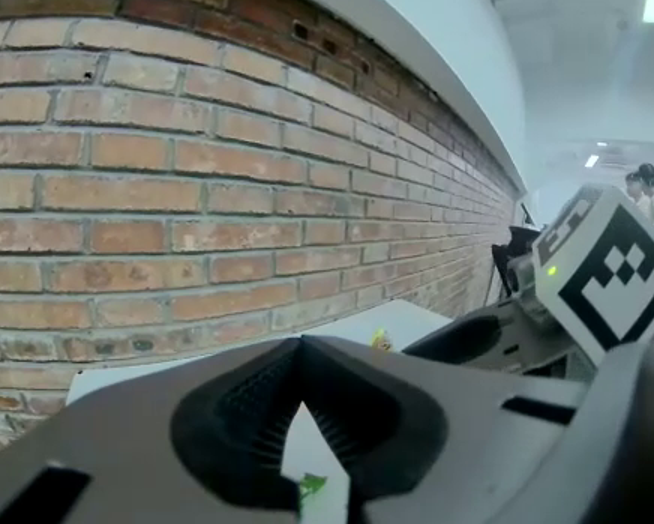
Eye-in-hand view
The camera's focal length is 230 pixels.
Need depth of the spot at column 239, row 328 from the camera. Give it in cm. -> About 39.8 cm.
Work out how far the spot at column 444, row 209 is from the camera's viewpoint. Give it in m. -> About 0.856 m.
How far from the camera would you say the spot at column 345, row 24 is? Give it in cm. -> About 36.4 cm.
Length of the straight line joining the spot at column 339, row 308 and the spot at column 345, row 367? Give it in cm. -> About 49.0 cm.
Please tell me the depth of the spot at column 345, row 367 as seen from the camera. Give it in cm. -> About 8.1 cm.
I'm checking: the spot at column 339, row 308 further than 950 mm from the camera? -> No.
